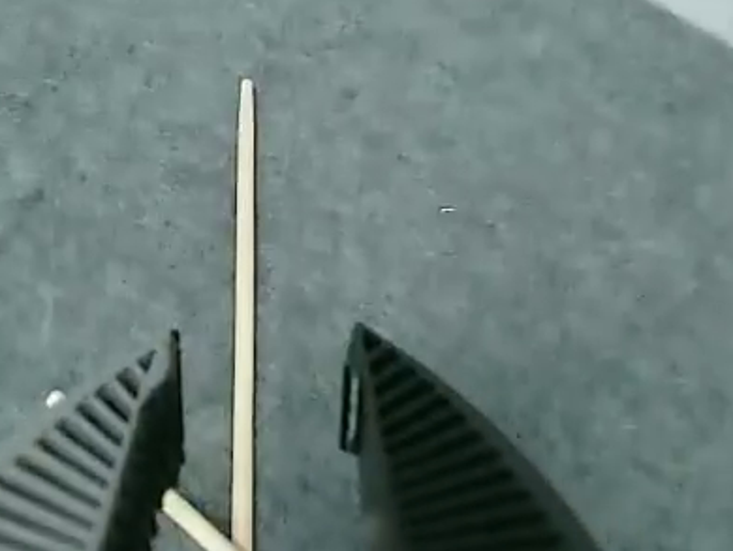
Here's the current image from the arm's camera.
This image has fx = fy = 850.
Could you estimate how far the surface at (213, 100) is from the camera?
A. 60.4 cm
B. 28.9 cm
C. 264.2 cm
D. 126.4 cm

B. 28.9 cm

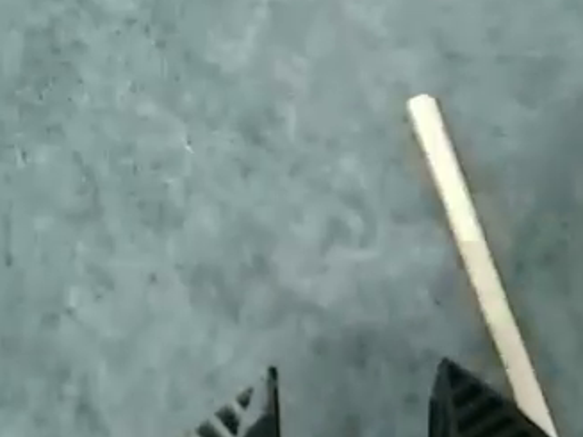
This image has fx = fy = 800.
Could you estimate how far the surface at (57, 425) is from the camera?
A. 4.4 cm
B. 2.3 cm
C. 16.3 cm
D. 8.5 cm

C. 16.3 cm

